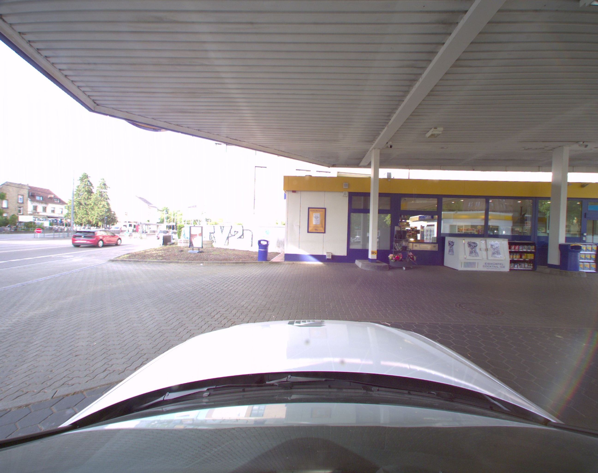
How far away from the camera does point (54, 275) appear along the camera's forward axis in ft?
26.4

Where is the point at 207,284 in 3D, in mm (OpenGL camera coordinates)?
(-2640, -1348, -6182)

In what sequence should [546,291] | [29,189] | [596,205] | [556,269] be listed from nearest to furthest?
1. [546,291]
2. [556,269]
3. [596,205]
4. [29,189]

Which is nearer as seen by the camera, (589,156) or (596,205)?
(589,156)

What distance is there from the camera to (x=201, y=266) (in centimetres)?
910

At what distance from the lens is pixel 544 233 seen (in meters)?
9.24

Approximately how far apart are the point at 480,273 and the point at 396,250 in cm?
285

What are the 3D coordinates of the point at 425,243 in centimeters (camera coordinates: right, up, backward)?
(505, -32, -923)

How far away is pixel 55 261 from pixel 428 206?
19.9 m

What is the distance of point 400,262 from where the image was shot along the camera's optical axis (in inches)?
318

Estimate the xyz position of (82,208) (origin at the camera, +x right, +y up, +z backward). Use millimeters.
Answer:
(-61668, 7375, -62627)

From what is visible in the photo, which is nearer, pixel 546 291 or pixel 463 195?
pixel 546 291

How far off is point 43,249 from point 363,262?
22.5 metres

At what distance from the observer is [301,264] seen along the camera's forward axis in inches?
355

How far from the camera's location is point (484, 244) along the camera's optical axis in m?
8.32

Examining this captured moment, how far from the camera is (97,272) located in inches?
339

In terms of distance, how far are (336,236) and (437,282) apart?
13.3 feet

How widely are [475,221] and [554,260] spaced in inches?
234

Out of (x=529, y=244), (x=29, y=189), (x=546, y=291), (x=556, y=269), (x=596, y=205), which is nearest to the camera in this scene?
(x=546, y=291)

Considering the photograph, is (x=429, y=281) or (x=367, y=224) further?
(x=367, y=224)

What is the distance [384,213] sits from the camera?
9345 millimetres

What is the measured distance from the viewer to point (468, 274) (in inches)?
299

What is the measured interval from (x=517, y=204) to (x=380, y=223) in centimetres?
751
